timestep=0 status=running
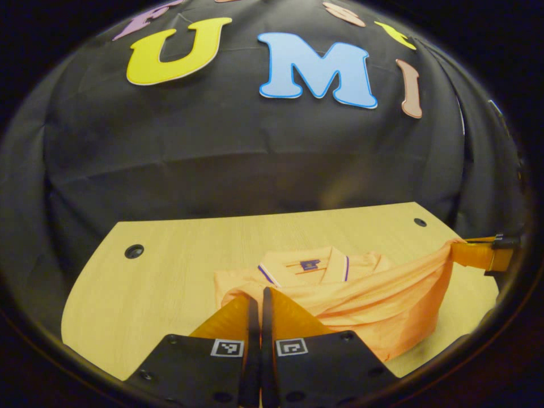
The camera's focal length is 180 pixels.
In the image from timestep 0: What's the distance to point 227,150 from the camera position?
45.0 cm
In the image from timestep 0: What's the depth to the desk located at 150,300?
22.4 cm
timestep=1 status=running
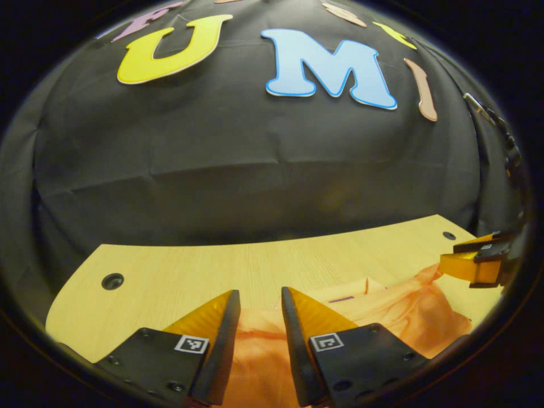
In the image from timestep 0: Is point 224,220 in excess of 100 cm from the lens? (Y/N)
N
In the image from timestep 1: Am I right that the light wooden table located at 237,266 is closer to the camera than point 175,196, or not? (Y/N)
Y
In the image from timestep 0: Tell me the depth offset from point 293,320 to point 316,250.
27.0 cm
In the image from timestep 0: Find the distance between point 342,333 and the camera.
6.4 cm
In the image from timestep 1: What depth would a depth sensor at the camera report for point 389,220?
46.7 cm
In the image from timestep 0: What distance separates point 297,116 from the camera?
43.7 cm
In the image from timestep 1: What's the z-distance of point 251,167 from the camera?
37.1 cm
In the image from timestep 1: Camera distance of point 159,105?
29.0 cm
